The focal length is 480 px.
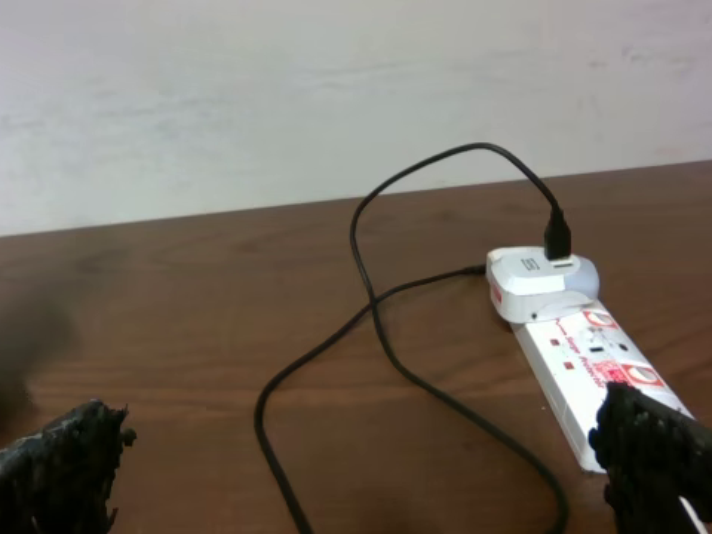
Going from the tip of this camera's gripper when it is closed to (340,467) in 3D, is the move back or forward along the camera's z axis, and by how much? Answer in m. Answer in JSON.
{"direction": "forward", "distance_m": 0.186}

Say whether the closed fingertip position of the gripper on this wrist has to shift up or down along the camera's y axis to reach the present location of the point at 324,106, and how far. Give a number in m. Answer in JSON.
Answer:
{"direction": "up", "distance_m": 0.220}

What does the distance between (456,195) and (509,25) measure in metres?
0.190

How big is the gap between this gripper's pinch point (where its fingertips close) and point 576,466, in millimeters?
224

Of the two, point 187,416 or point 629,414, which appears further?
point 187,416

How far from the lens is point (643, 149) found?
586 mm

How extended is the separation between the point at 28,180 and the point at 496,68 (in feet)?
1.902

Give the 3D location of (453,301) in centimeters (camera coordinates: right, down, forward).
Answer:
(8.1, 2.9, 40.6)

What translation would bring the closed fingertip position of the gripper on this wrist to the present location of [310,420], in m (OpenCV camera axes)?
(-0.027, 0.066, 0.219)

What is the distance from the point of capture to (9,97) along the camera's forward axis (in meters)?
0.537

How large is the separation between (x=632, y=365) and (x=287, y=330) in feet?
0.815

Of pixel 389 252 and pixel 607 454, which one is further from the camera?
pixel 389 252

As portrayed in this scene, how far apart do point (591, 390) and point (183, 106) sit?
0.498 meters

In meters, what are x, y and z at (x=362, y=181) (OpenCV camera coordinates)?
(0.008, -0.106, 0.599)

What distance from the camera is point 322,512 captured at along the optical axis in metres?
0.259

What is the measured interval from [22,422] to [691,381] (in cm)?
45.7

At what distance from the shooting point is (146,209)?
610 mm

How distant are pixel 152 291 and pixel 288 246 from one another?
0.480ft

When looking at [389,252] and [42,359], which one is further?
[389,252]

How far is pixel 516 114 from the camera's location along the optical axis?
0.564 metres

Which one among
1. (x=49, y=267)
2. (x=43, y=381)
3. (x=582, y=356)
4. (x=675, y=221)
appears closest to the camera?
(x=582, y=356)

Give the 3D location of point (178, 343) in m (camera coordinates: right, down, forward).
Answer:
(-0.149, 0.064, 0.400)

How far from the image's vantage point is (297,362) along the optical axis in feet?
1.183

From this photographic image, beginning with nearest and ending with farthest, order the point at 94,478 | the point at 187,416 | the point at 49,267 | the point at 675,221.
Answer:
1. the point at 94,478
2. the point at 187,416
3. the point at 675,221
4. the point at 49,267

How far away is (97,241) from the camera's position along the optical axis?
1.952 ft

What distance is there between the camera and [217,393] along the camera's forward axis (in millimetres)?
345

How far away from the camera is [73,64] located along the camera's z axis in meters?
0.520
